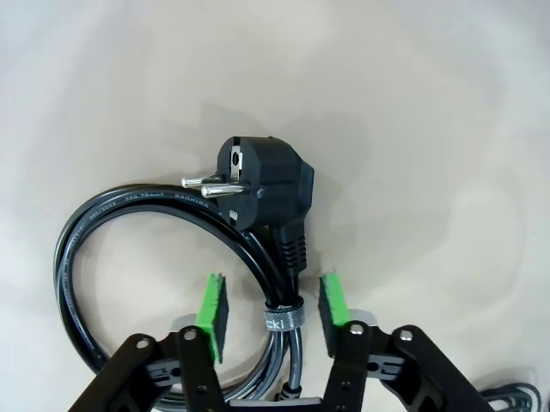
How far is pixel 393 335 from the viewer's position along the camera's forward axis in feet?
0.323

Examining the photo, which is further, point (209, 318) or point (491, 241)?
point (491, 241)

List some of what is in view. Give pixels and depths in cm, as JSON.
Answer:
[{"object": "two-pin plug", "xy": [262, 184], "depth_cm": 11.0}]

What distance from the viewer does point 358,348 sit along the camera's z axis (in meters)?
0.091

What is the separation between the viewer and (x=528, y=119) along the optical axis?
13.7 cm

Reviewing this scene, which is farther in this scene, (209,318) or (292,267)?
(292,267)

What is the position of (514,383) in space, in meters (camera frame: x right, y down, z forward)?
(0.198, 0.142, 0.171)

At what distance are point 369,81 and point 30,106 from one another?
191 millimetres

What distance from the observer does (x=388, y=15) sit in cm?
12.8

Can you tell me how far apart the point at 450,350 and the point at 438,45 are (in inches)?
7.36

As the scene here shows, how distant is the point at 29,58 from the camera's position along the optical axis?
0.130m

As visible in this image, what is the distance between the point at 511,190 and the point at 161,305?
0.705 feet

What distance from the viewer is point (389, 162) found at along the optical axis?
144 millimetres

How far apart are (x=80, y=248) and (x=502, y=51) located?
0.891 ft

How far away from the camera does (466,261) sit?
0.156 m

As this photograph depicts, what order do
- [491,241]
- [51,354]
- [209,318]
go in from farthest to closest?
[51,354], [491,241], [209,318]

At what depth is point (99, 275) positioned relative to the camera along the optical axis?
0.158 metres

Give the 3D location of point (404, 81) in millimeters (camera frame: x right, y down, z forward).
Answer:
(64, -64, 135)
